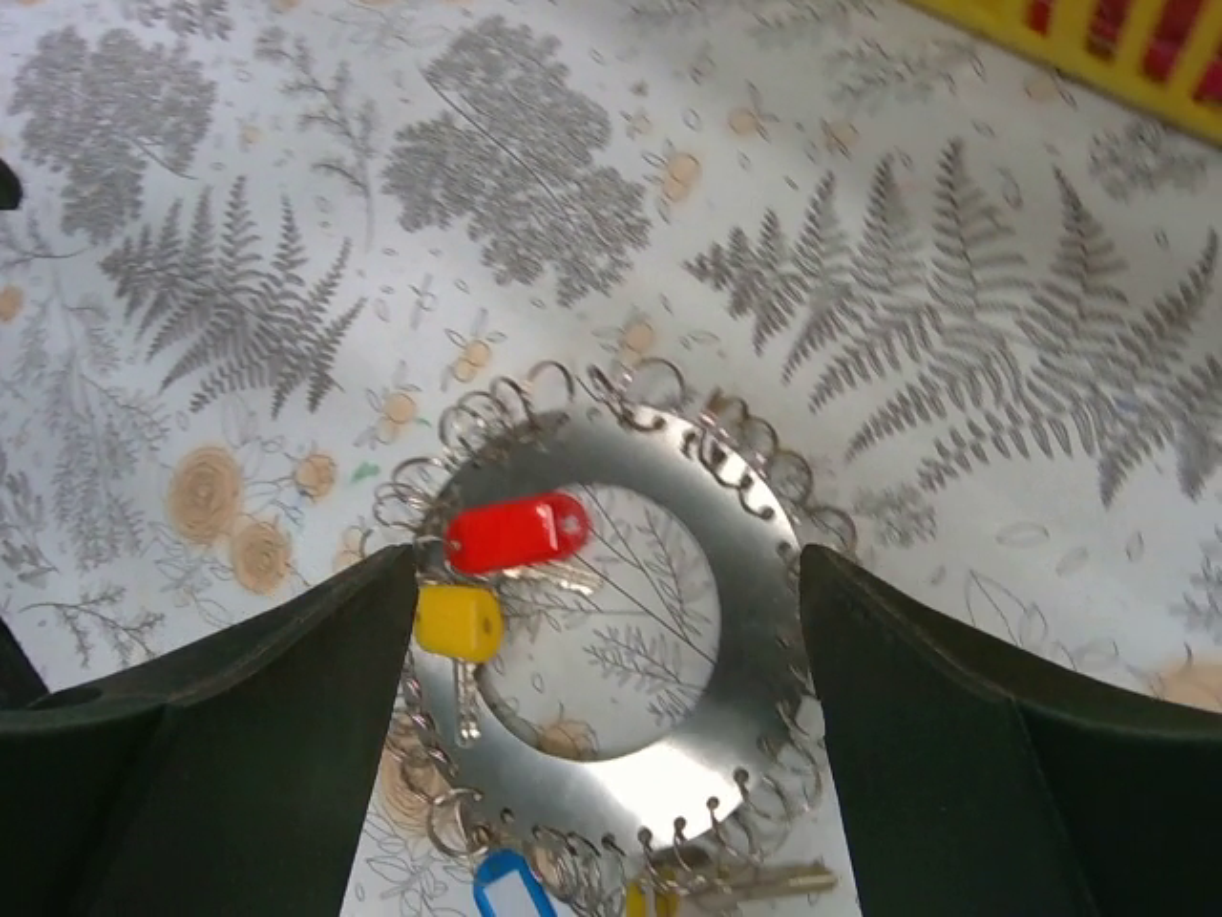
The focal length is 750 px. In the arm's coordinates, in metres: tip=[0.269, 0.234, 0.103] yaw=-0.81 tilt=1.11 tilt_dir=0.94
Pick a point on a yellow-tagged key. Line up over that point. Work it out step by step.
Yellow-tagged key: at (461, 625)
Going straight down, the gripper lands at: (706, 584)
Error right in the image: about -0.072 m
Error up in the image: about -0.012 m
Image right, in the arm's axes = (cos(yaw), sin(yaw)) = (cos(-0.81), sin(-0.81)) = (0.689, -0.724)
Image up, in the arm's axes = (-sin(yaw), cos(yaw)) = (0.724, 0.689)
Move = error right * image right + error up * image up = -0.072 * (0.689, -0.724) + (-0.012) * (0.724, 0.689) = (-0.058, 0.044) m
Goal = tip + move = (0.269, 0.234) + (-0.058, 0.044) = (0.211, 0.278) m
Length of the move = sqrt((-0.058)^2 + 0.044^2) = 0.073 m
Already lined up (within 0.02 m)? 0.073 >= 0.02, so no
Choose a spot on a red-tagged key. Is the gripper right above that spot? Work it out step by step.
Red-tagged key: at (537, 530)
Going straight down, the gripper lands at: (706, 584)
Error right in the image: about -0.053 m
Error up in the image: about 0.019 m
Image right, in the arm's axes = (cos(yaw), sin(yaw)) = (cos(-0.81), sin(-0.81)) = (0.689, -0.724)
Image up, in the arm's axes = (-sin(yaw), cos(yaw)) = (0.724, 0.689)
Move = error right * image right + error up * image up = -0.053 * (0.689, -0.724) + 0.019 * (0.724, 0.689) = (-0.023, 0.051) m
Goal = tip + move = (0.269, 0.234) + (-0.023, 0.051) = (0.246, 0.285) m
Length of the move = sqrt((-0.023)^2 + 0.051^2) = 0.056 m
Lined up (within 0.02 m)? 0.056 >= 0.02, so no
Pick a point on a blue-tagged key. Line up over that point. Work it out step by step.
Blue-tagged key: at (506, 887)
Going straight down, the gripper lands at: (706, 584)
Error right in the image: about -0.066 m
Error up in the image: about -0.093 m
Image right, in the arm's axes = (cos(yaw), sin(yaw)) = (cos(-0.81), sin(-0.81)) = (0.689, -0.724)
Image up, in the arm's axes = (-sin(yaw), cos(yaw)) = (0.724, 0.689)
Move = error right * image right + error up * image up = -0.066 * (0.689, -0.724) + (-0.093) * (0.724, 0.689) = (-0.113, -0.016) m
Goal = tip + move = (0.269, 0.234) + (-0.113, -0.016) = (0.156, 0.218) m
Length of the move = sqrt((-0.113)^2 + (-0.016)^2) = 0.114 m
Already lined up (within 0.02 m)? 0.114 >= 0.02, so no
